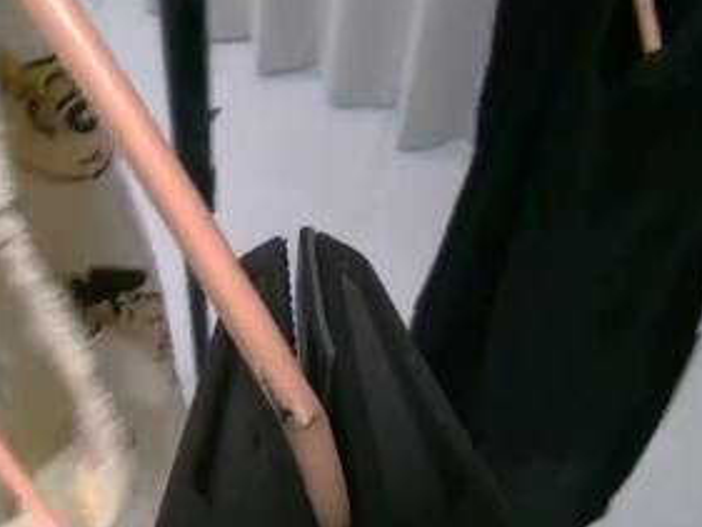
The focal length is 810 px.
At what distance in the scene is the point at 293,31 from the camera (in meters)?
1.672

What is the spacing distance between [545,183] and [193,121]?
15.52 inches

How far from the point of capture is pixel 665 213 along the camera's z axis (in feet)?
1.136

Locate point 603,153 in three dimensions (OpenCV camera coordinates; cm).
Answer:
(11.5, -5.1, 39.5)

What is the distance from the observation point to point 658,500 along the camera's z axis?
124.9 centimetres

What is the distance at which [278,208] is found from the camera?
1.516 m

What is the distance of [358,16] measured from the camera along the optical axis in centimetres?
154.1

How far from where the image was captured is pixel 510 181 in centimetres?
56.2

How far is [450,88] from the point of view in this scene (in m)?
1.542

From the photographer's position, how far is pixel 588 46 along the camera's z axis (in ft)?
1.476

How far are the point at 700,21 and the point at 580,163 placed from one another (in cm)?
10.9

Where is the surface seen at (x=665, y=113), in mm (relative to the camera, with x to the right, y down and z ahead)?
(125, -61, 347)

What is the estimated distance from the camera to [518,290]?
52.6 centimetres

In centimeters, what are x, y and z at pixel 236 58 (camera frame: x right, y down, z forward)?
(-25.7, -45.5, 177.4)
